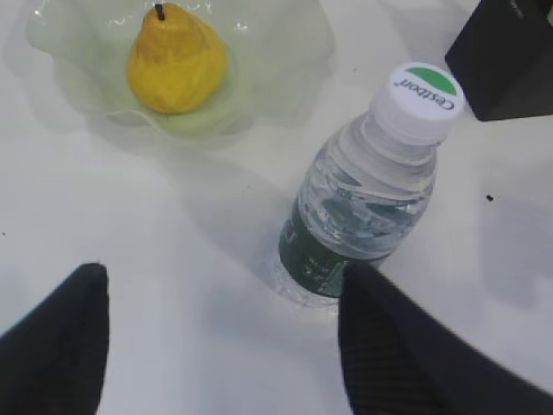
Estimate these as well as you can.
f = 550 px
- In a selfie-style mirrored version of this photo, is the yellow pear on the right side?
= yes
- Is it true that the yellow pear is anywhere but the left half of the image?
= no
